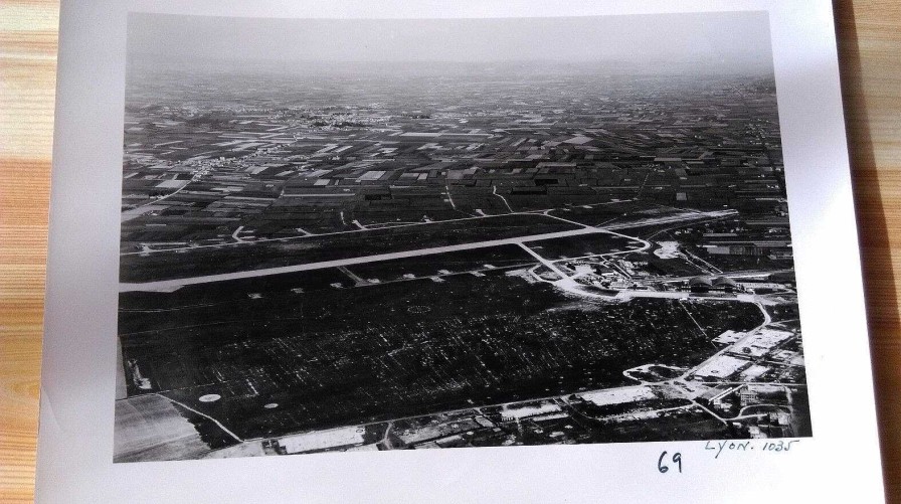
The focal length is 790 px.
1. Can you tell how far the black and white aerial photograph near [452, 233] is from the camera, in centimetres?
26.8 cm
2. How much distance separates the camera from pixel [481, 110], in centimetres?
27.7 cm
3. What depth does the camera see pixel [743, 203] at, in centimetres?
27.3 cm
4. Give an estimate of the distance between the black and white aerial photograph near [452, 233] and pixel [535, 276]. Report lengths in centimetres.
3.1 cm
